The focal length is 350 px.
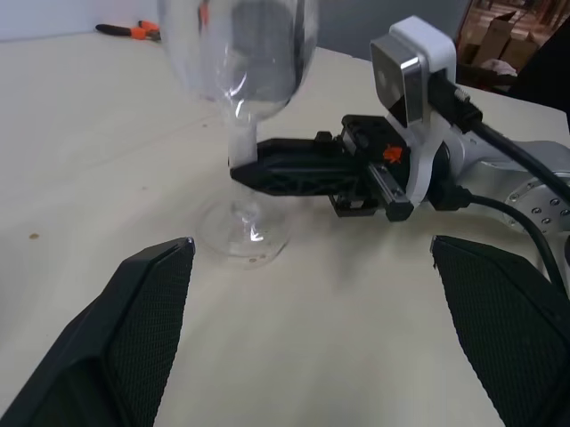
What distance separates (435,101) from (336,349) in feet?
0.463

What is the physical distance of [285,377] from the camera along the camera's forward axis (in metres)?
0.178

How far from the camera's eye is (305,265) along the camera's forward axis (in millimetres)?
240

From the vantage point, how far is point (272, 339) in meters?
0.194

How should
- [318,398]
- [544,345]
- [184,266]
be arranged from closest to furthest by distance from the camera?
1. [544,345]
2. [184,266]
3. [318,398]

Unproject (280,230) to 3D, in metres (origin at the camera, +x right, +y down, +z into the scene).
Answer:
(-0.004, 0.012, 0.262)

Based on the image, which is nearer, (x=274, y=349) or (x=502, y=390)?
(x=502, y=390)

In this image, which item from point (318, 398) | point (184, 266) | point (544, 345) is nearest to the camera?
point (544, 345)

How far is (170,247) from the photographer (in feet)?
0.290

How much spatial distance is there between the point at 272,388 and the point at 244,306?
0.168 feet

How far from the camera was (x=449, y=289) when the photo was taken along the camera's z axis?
0.311 feet

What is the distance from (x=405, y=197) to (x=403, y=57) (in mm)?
72

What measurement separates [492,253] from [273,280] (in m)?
0.159

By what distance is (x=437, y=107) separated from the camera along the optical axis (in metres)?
0.174

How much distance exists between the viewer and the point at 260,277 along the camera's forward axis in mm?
228

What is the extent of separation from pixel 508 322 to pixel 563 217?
0.227 meters

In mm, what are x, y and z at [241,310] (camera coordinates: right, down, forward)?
(-26, 56, 206)

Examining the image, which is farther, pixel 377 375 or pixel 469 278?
pixel 377 375

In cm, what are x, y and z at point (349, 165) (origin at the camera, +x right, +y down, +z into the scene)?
(4.0, -3.1, 21.8)

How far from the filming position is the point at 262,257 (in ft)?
0.789

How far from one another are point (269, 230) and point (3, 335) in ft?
0.538

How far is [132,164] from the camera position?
0.992ft
